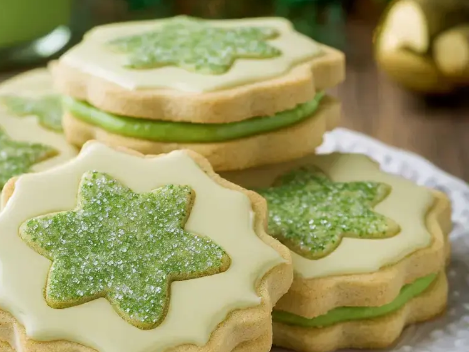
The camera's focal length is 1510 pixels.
<question>The star-shaped cookie at (x=121, y=248) length, in cm?</question>
<answer>4.9cm.</answer>
<question>Range to the star-shaped cookie at (x=121, y=248), in cm?</question>
<answer>35.7cm.</answer>
<question>Depth estimate for the scalloped-edge cookie at (x=127, y=280), please. Measure in cm.</question>
<answer>35.0cm.</answer>
